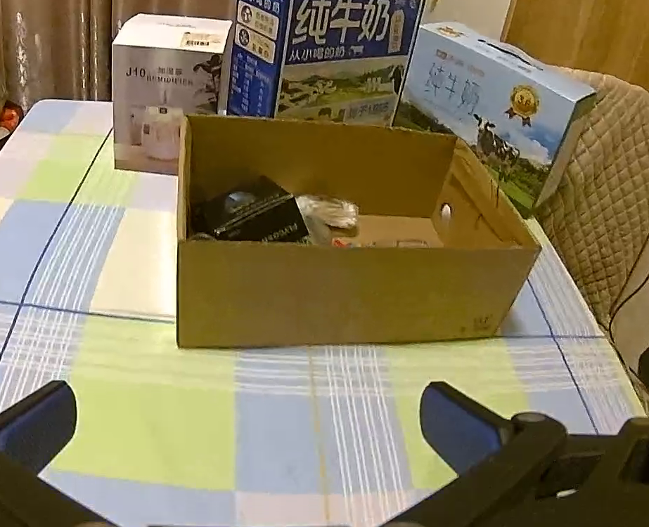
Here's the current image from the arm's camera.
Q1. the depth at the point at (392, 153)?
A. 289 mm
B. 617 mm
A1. B

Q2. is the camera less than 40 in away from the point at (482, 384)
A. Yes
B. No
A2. A

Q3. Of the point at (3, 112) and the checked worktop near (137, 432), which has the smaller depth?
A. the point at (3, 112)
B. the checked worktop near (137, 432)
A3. B

